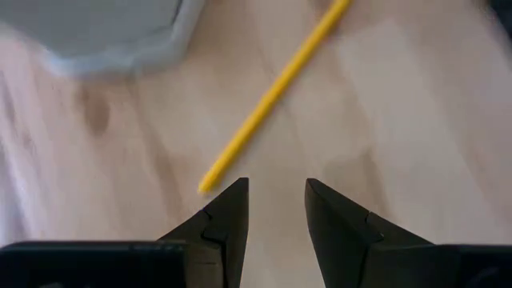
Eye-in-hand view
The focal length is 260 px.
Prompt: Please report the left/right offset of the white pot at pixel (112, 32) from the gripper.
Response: The left-right offset of the white pot at pixel (112, 32) with respect to the end effector is 8.1 centimeters left.

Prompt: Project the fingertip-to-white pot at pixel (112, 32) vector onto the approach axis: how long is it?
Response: The approach depth from the fingertips to the white pot at pixel (112, 32) is about 4.0 centimeters.

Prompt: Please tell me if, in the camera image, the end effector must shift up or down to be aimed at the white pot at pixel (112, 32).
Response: To aim directly at the white pot at pixel (112, 32), the end effector must shift, in its own camera frame, up.

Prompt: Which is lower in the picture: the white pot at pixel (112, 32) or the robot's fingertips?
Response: In the picture, the robot's fingertips appear lower than the white pot at pixel (112, 32).

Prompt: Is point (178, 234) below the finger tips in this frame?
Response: Yes.

